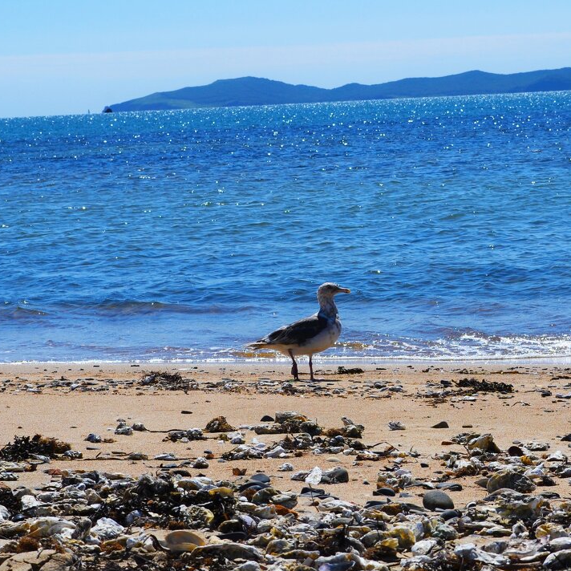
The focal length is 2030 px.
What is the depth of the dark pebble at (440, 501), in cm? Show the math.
Edge pixels: (422, 501), (452, 500)
Real size ≈ 17.3 cm
Size in pixels = sqrt((452 - 422)^2 + (501 - 500)^2) = 30 px
Depth = focal length * real size / size in pixels = 2030 * 17.3 / 30 = 1170.6 cm
